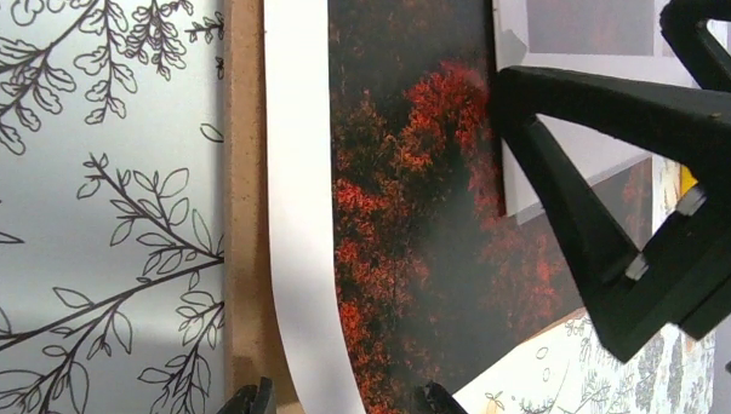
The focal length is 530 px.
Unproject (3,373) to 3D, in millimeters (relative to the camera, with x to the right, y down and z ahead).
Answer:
(-49, 22, 66)

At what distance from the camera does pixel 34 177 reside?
0.07m

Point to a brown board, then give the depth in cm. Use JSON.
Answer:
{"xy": [243, 177], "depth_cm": 9.5}

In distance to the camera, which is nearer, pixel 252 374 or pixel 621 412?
pixel 252 374

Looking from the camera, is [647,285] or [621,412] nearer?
[647,285]

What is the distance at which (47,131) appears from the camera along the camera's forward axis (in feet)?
0.23

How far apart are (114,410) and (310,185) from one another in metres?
0.05

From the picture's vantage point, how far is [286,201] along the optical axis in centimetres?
10.0

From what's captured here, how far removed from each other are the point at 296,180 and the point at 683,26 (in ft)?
0.59

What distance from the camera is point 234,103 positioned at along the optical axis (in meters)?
0.09

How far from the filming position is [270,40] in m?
0.10

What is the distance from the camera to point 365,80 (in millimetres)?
115

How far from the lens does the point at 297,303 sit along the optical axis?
0.10 metres

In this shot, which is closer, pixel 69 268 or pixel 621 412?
pixel 69 268

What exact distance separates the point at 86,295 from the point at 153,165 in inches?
0.89

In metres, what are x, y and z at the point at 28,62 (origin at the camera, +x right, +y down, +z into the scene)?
(-0.046, -0.020, 0.068)

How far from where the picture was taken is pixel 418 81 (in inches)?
5.12

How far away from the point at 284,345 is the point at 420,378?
1.94 inches
